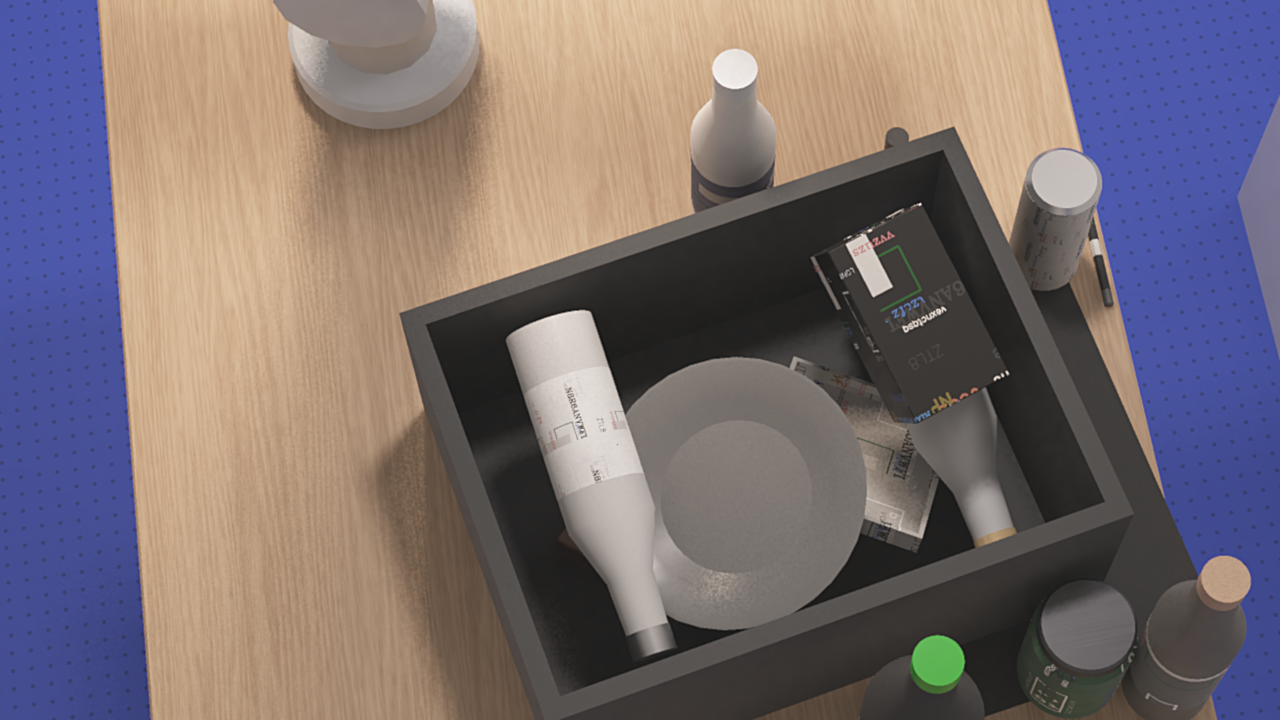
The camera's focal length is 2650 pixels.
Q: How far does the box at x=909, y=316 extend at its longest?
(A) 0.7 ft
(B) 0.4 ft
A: B
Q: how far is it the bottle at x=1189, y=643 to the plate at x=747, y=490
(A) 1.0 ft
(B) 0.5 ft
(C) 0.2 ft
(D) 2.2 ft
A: A
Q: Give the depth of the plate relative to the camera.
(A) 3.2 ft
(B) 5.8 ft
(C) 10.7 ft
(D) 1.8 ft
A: B
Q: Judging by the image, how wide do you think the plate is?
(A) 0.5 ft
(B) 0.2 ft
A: A
